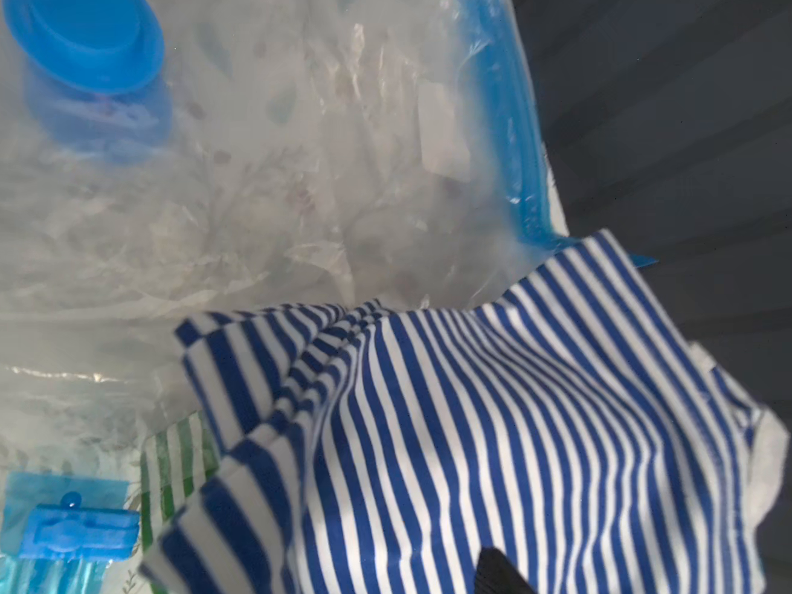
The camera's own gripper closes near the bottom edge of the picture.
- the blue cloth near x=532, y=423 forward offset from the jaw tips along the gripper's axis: 7.3 centimeters.
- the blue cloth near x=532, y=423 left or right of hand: Right.
